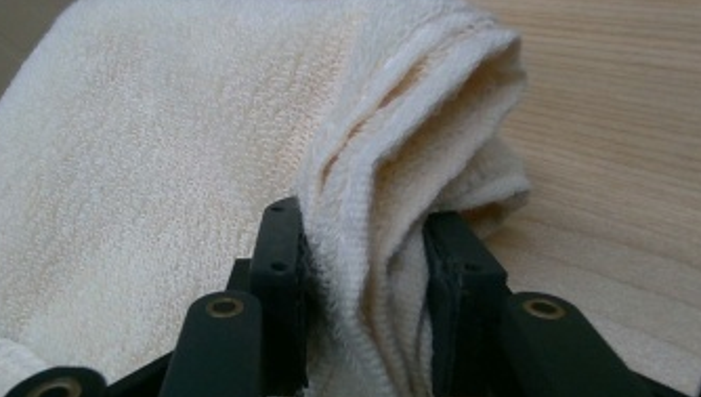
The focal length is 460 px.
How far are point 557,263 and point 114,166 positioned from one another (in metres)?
0.104

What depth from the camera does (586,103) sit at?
12.9 centimetres

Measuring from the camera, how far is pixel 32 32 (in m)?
0.222

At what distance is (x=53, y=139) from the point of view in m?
0.097

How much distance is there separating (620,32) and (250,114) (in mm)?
112

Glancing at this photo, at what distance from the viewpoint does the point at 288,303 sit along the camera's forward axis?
7.0cm

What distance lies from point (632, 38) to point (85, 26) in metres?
0.146

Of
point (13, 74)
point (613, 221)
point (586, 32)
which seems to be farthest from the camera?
point (13, 74)

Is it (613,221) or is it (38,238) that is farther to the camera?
(613,221)

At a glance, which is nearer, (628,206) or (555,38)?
(628,206)

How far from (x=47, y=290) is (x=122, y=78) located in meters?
0.048

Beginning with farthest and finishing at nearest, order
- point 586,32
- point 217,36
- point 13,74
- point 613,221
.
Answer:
point 13,74 → point 586,32 → point 613,221 → point 217,36

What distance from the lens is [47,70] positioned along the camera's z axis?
108 mm

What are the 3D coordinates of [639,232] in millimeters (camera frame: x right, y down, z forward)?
(66, 8, 110)

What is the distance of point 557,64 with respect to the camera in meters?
0.138

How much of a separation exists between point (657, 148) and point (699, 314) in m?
0.041

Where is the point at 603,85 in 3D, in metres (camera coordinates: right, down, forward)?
(0.069, -0.031, 0.130)

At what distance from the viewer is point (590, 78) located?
0.432 ft

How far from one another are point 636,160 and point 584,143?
0.012 meters

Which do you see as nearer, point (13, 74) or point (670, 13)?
point (670, 13)

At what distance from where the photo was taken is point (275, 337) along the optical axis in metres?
0.072

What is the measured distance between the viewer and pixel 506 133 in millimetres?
134

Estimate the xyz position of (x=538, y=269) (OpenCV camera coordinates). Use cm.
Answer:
(4.5, 1.7, 11.3)
